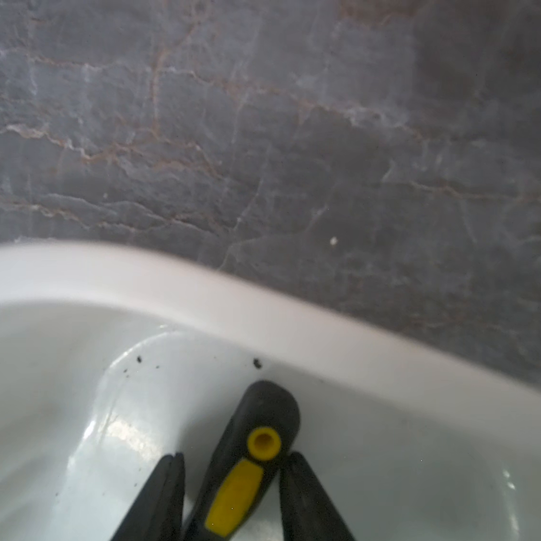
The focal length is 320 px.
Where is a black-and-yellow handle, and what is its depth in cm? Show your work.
Pixel: (255, 444)
Opposite edges: (207, 468), (262, 496)
Size in pixels = √((262 − 207)² + (496 − 468)²) = 62 px
Actual size ≈ 1.5 cm
Distance from the camera = focal length × actual size ÷ size in pixels = 320 × 1.5 ÷ 62 = 7.7 cm
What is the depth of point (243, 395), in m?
0.092
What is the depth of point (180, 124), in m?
0.096
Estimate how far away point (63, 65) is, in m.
0.099
